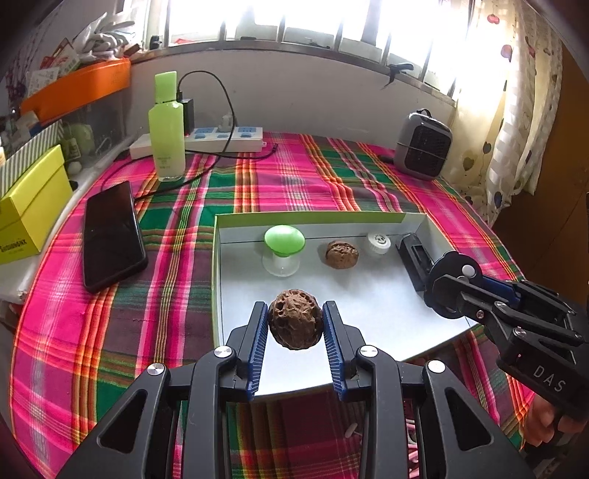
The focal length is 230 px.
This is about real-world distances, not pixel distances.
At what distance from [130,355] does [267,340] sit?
0.108 meters

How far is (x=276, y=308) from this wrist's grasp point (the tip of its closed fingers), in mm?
24

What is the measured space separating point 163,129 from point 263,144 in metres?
0.200

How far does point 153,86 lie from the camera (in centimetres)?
35.9

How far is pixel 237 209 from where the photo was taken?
0.245 metres

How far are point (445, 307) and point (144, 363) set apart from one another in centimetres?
20.9

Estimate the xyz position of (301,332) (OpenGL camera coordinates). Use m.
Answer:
(0.003, -0.039, -0.102)

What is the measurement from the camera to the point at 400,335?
0.549 feet

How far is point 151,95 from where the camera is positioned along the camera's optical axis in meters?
0.373

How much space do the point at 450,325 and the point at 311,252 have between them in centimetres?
16.1

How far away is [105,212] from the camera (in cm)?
19.7

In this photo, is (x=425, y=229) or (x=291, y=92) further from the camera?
(x=291, y=92)

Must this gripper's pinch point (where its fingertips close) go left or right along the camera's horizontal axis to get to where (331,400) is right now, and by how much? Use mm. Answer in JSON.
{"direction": "right", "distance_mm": 26}

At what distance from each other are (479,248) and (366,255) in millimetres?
236

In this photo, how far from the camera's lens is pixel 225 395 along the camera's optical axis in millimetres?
64

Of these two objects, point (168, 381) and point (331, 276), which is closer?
point (168, 381)

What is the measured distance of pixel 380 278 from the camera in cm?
20.7

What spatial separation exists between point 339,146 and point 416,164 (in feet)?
0.558

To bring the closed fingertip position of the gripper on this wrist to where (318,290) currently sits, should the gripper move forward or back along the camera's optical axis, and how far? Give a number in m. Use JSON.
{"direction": "forward", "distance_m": 0.058}

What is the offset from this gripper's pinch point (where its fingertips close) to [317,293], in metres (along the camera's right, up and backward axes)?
(0.020, -0.001, -0.056)

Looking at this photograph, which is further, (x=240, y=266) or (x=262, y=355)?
(x=240, y=266)

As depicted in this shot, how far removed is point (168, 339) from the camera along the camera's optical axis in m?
0.139

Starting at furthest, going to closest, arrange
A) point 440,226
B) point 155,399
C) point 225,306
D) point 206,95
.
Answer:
point 206,95
point 440,226
point 225,306
point 155,399

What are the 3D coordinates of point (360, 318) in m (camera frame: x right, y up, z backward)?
(0.055, -0.056, -0.175)

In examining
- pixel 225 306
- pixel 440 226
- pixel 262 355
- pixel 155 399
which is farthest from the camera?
pixel 440 226

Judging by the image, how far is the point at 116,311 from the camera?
0.464 feet

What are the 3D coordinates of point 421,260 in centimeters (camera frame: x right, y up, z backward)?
(12.8, -1.0, -20.4)
